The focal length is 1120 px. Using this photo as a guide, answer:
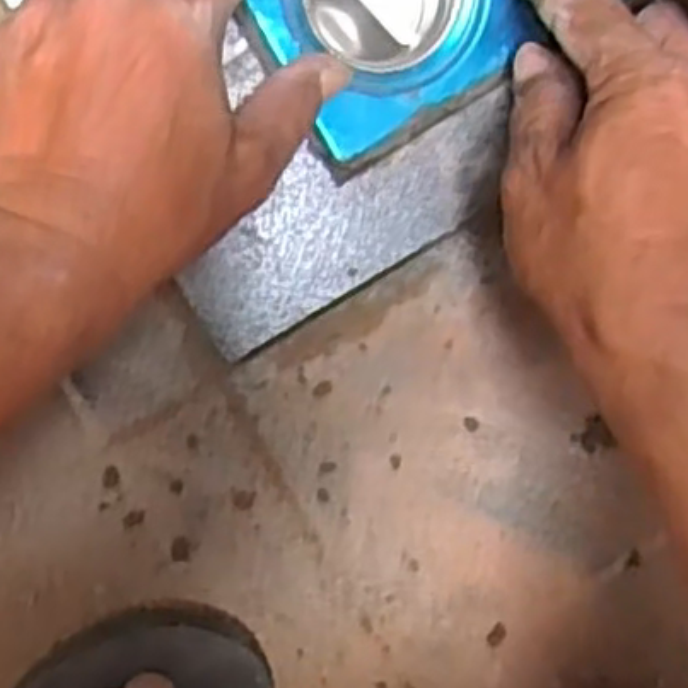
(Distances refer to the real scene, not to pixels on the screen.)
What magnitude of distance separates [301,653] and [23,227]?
21.7 centimetres

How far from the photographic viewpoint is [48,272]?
327 mm

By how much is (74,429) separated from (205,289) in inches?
2.93

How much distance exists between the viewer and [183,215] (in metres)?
0.359

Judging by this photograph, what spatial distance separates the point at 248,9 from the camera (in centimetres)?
42.7

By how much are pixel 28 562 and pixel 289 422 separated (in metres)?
0.116

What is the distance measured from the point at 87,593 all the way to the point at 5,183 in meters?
0.175

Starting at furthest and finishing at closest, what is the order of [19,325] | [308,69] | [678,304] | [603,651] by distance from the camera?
[603,651], [308,69], [678,304], [19,325]

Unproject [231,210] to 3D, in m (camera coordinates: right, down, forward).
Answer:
(-0.038, -0.045, 0.378)

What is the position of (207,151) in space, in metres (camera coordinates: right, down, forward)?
(-0.044, -0.062, 0.357)

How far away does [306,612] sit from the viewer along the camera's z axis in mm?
455

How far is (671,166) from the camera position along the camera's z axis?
1.197 feet

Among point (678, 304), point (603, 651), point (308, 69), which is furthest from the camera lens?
point (603, 651)

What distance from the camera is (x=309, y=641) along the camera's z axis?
45.6 centimetres

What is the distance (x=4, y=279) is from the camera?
0.318 m

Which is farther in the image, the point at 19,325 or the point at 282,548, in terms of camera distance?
the point at 282,548

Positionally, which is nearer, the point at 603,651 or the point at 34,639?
the point at 34,639

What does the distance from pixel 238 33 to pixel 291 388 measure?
13.9 centimetres

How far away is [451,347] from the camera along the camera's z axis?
0.456 metres

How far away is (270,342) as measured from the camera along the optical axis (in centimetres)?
44.3

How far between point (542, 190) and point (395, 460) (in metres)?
0.132

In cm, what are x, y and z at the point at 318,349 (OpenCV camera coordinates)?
(-1.1, 0.2, 44.7)

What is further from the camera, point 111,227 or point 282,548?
point 282,548
